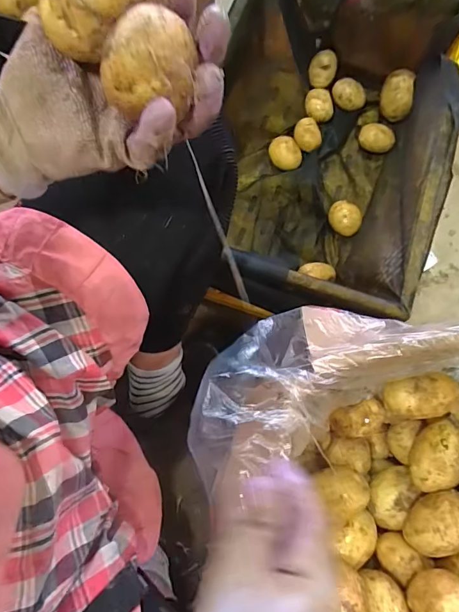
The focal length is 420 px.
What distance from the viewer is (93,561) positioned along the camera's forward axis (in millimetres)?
387

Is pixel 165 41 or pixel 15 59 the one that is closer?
pixel 165 41

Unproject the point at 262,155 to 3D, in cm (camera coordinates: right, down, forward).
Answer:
(6.8, -31.1, 85.9)

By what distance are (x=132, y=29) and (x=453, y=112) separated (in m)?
0.576

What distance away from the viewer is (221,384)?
40.2 centimetres

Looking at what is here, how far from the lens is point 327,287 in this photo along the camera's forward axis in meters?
0.556

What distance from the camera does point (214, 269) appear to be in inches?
22.69

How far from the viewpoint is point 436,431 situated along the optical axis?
0.496 metres

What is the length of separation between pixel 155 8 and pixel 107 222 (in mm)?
201

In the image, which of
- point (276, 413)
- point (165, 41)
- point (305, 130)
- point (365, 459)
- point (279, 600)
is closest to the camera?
point (165, 41)

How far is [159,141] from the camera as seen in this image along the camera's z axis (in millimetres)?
238

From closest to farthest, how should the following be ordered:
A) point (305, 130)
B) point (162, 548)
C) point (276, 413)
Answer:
point (276, 413)
point (162, 548)
point (305, 130)

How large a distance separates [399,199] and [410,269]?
193mm

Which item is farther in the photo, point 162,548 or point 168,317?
point 162,548

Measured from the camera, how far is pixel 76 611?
36.1 centimetres

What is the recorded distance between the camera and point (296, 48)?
0.856 meters

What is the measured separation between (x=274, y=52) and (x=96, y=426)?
2.624 feet

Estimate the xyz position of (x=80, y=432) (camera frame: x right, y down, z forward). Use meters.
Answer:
(-0.149, 0.126, 0.415)

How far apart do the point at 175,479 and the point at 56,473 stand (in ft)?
1.217

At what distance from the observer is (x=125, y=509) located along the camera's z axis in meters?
0.495

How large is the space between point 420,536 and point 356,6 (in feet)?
2.842

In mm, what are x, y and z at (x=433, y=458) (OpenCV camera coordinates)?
(236, 177, 487)

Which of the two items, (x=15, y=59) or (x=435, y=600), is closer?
(x=15, y=59)
